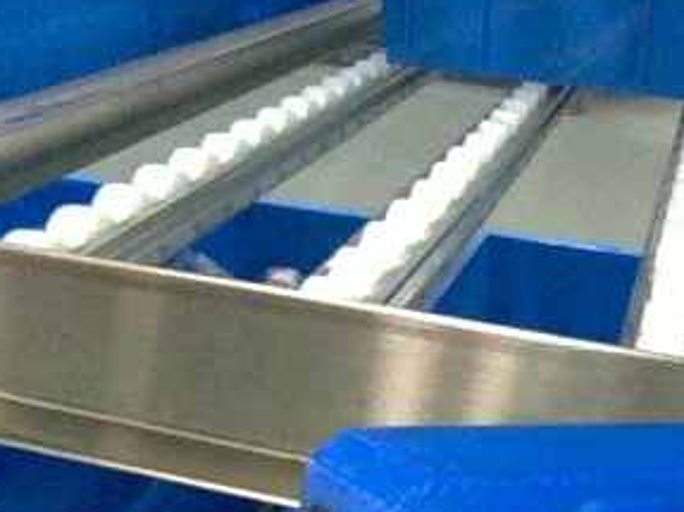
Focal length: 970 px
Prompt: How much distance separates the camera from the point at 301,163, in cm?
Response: Roughly 69.2 cm

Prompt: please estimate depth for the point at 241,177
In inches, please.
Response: Roughly 24.2 in

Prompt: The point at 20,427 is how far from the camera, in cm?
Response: Roughly 45.4 cm

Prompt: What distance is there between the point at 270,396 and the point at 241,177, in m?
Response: Roughly 0.250 m

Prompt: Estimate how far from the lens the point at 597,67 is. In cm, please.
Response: Roughly 76.6 cm

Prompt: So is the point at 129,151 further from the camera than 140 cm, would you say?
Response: No

